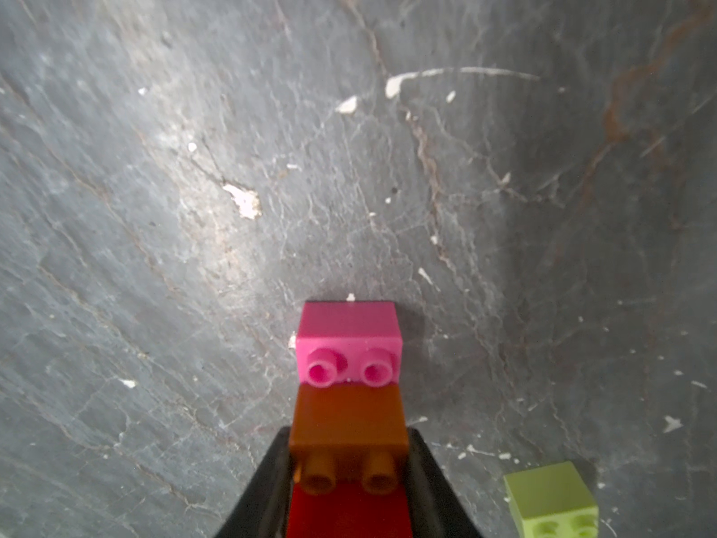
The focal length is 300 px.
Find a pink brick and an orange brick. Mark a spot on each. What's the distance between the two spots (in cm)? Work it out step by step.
Pink brick: pixel (350, 339), depth ≈ 8.8 cm
Orange brick: pixel (347, 438), depth ≈ 7.9 cm
Difference in the image plane ≈ 2.2 cm
Depth difference = 8.8 - 7.9 = 0.9 cm
Straight-line distance = √(difference in the image plane² + depth difference²) = √(2.2² + 0.9²) = 2.4 cm
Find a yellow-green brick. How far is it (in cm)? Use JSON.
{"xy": [553, 507], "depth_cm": 13.3}
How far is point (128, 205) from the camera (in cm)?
9.0
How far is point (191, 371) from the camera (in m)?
0.119
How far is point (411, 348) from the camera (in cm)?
11.4
